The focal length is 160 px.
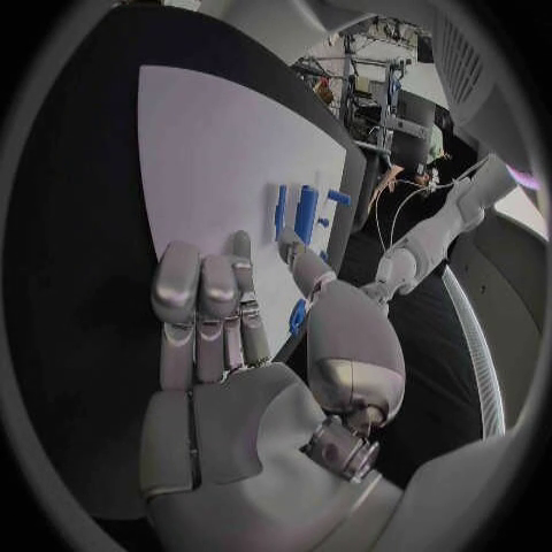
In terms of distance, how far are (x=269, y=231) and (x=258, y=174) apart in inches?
2.23

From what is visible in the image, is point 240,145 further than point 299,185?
No

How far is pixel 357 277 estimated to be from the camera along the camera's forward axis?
1732 mm

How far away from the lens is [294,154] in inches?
6.24

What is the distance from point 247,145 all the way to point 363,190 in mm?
1483

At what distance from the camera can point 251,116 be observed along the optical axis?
0.10m

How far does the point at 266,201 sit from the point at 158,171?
0.10m

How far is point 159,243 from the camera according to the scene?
0.280ft

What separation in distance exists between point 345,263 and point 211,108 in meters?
2.09

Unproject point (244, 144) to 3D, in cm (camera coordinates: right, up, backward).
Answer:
(-2.2, 8.5, -10.7)

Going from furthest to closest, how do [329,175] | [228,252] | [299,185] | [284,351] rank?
[284,351] → [329,175] → [299,185] → [228,252]

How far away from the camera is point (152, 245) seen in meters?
0.09

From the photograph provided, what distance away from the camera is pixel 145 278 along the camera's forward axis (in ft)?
0.29

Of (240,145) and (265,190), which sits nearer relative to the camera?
(240,145)

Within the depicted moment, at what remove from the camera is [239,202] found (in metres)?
0.13

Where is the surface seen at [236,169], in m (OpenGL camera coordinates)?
(-0.029, 0.068, -0.111)

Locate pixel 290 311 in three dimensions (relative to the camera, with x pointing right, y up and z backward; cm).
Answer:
(4.0, -6.3, -33.2)

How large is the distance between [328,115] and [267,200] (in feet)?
0.56

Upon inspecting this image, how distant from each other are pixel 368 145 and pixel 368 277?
125.1 cm

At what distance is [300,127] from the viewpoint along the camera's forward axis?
0.15 m

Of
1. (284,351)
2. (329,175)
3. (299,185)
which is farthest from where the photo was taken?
(284,351)

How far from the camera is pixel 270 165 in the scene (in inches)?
5.41

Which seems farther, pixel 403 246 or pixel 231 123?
pixel 403 246
